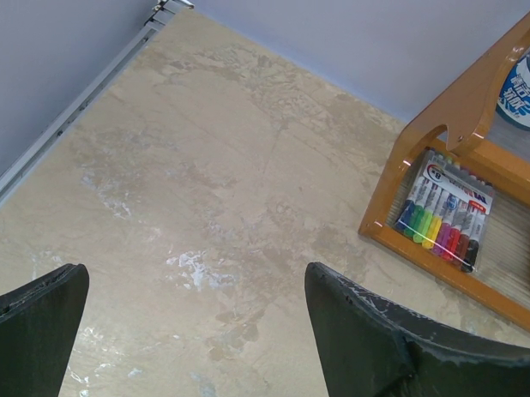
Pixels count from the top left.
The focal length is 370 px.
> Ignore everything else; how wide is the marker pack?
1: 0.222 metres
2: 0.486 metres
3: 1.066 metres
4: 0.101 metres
4
